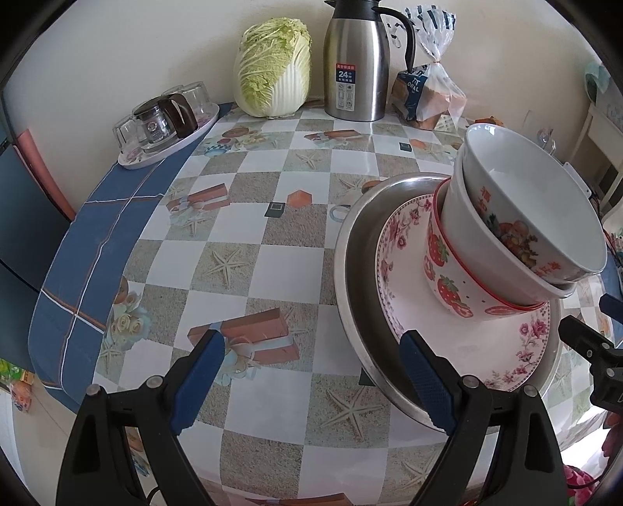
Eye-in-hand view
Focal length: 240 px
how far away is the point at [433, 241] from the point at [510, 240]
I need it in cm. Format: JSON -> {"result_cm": 5.9}
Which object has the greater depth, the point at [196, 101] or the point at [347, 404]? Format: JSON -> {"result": "point at [196, 101]"}
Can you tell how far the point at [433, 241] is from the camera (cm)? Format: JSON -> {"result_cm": 13.4}
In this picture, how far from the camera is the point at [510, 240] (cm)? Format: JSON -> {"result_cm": 7.7}
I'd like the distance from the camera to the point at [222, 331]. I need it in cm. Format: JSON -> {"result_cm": 20.1}
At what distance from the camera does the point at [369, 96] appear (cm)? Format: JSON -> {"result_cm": 34.7}
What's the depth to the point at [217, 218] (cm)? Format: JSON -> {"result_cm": 27.1}
